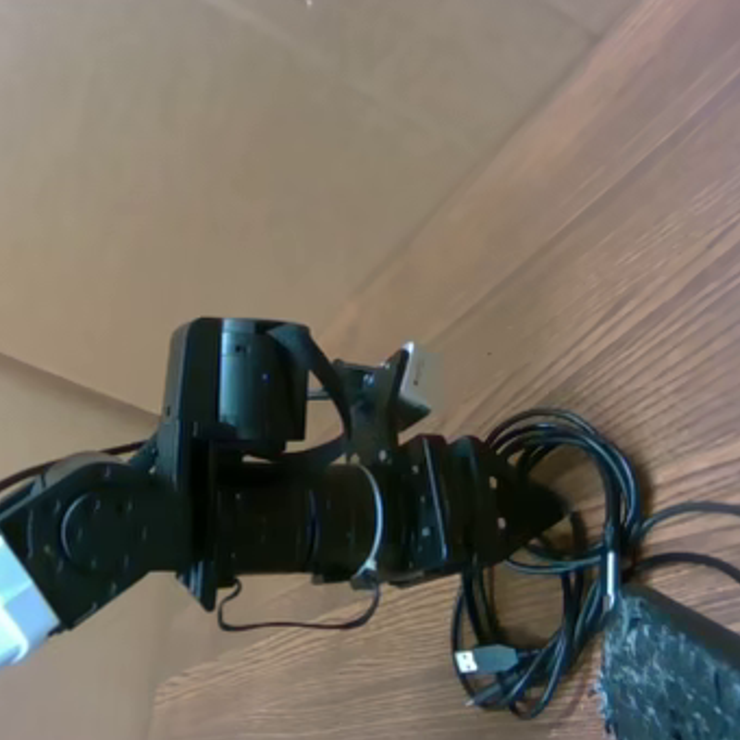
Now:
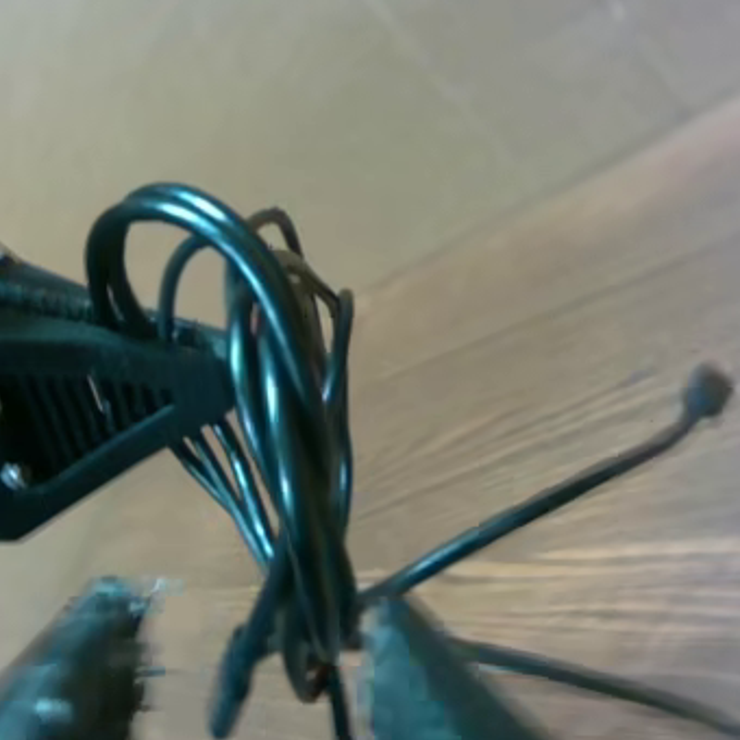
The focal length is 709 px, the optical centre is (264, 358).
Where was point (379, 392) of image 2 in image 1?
hidden
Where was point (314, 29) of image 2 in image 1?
[220, 68]
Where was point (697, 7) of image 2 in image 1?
out of view
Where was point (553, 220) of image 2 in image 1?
[503, 176]
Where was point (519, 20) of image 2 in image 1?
[406, 0]
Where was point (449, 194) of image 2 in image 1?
[398, 181]
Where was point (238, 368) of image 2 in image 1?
moved
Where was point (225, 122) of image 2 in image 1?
[167, 179]
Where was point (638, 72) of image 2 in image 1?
[536, 13]
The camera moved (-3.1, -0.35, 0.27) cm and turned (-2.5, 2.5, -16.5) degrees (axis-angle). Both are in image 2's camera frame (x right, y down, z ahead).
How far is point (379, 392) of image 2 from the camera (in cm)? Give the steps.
In image 1: hidden, so can't triangulate
Depth by eye ~ 68.8 cm
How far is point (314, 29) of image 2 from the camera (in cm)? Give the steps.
In image 1: (220, 68)
Lens distortion: small
Corrected for the turn = (220, 68) rotated by (2.5, -2.5, 16.5) degrees = (279, 26)
Disparity in x = 279 - 314 = -35 px
Pixels from centre = 279 - 264 = 15 px
Depth = (focal length * move right - pixels from centre * move ahead) / disparity = (709 * (-3.1) - 15 * 0.27) / (-35) = (-2197.9 - 4.05) / (-35) = -2201.95 / (-35) = 62.9 cm
